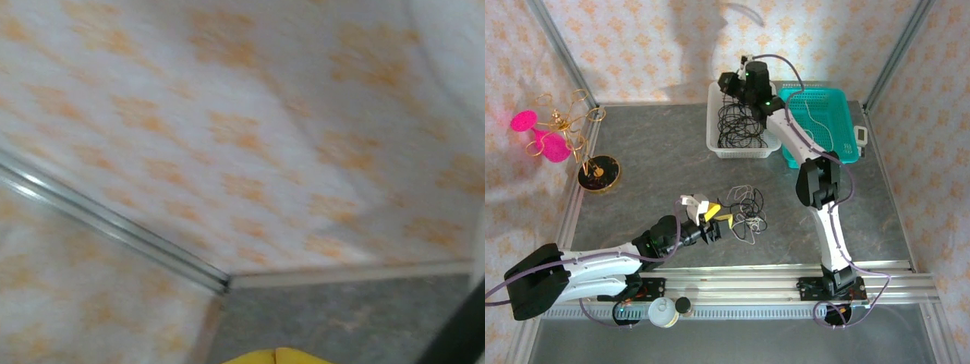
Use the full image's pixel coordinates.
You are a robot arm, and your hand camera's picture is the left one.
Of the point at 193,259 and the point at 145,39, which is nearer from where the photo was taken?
the point at 145,39

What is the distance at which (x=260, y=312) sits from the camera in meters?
0.571

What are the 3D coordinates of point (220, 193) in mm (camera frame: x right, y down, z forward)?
(-23, 13, 467)

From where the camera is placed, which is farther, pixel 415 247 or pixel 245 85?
pixel 415 247

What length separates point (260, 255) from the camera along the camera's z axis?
58.7 cm

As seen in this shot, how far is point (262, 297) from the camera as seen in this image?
1.929ft

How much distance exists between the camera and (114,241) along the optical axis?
660 mm

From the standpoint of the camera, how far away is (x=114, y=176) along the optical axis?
533mm

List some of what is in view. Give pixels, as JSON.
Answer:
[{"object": "black cord", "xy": [468, 322]}]

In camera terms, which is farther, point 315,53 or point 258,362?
point 315,53

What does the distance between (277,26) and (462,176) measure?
16.9 cm

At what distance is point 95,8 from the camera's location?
0.294 meters

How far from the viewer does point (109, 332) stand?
629 mm

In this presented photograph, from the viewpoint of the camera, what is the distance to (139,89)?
1.171 feet

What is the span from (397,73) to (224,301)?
497 millimetres

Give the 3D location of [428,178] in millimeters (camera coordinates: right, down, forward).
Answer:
(141, -3, 313)

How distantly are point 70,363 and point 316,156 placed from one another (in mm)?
475
